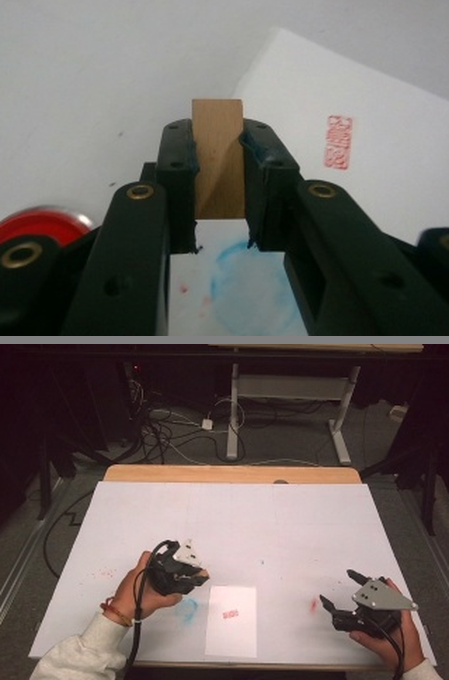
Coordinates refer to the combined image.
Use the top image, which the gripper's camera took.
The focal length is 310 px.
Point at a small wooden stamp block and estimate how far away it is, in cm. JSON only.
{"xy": [218, 138], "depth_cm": 9.6}
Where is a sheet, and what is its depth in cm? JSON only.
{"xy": [409, 159], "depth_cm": 17.4}
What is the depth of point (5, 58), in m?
0.21
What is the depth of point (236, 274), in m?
0.16
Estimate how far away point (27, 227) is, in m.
0.16
